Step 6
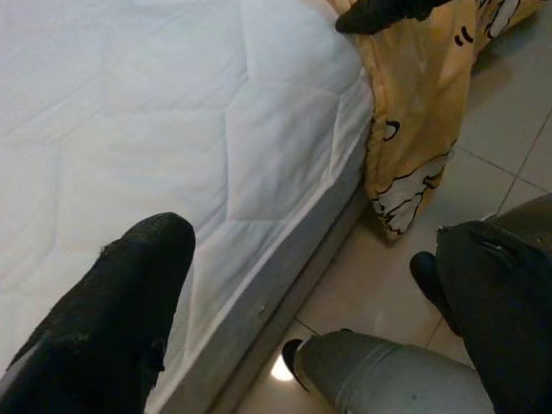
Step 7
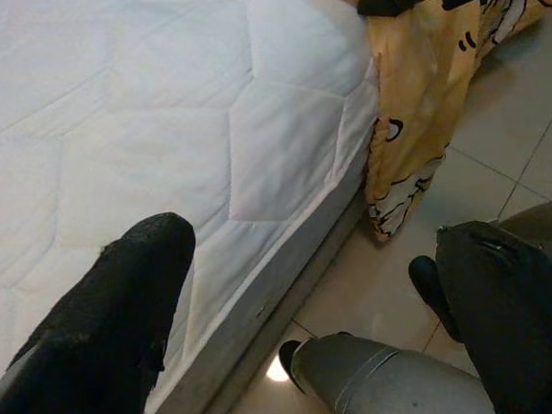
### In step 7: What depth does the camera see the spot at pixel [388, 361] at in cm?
around 29.3 cm

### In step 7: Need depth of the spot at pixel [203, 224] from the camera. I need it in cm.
around 30.3 cm

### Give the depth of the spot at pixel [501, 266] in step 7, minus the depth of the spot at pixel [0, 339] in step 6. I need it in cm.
-18.7 cm

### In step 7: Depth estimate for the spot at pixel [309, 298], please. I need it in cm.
around 84.2 cm

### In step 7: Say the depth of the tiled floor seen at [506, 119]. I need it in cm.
around 95.5 cm

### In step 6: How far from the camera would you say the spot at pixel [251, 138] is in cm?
around 32.6 cm

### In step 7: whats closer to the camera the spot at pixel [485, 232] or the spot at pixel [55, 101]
the spot at pixel [485, 232]

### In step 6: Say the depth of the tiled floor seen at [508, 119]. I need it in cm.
around 94.9 cm

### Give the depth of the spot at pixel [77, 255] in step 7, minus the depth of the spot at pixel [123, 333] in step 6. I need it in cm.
21.2 cm

